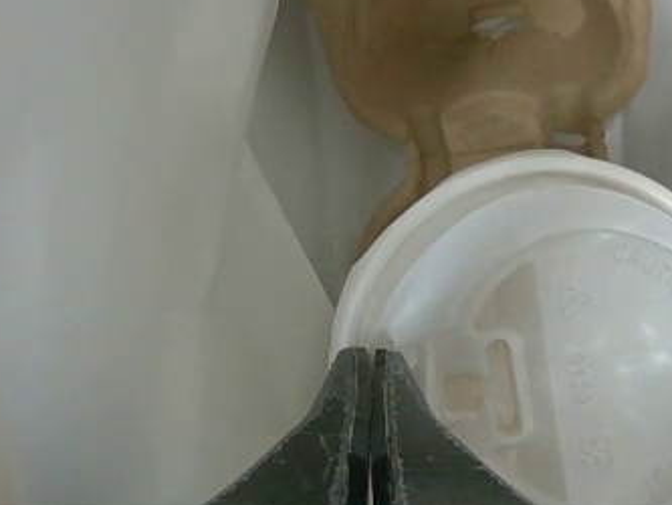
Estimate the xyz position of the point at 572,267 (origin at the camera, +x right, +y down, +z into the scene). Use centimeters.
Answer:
(5.3, 0.3, 17.3)

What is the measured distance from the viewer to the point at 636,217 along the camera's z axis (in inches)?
6.69

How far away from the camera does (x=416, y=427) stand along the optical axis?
0.102 m

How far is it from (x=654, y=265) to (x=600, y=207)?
0.065 feet

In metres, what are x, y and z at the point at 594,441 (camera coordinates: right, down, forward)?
(0.060, 0.044, 0.179)

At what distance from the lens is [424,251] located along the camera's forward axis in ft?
0.544

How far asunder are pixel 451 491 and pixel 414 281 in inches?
3.40

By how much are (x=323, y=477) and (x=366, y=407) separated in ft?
0.089

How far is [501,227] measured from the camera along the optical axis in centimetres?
16.7

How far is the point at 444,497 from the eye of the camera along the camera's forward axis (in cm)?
8.0

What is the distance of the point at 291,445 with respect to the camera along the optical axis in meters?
0.099

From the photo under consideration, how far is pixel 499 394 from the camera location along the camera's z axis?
0.176 m

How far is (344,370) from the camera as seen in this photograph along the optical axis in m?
0.131

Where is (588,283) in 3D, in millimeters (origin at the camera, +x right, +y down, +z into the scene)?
(57, 7, 174)

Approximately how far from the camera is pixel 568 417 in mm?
178
